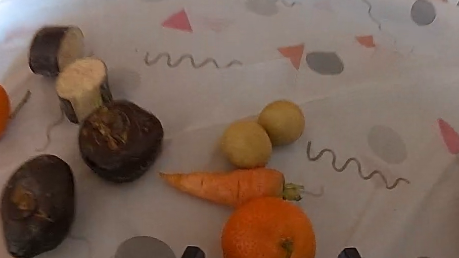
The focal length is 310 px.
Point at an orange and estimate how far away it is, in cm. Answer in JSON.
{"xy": [268, 238], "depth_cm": 11.1}
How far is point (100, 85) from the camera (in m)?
0.14
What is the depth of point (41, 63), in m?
0.15
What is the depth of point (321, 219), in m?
0.16
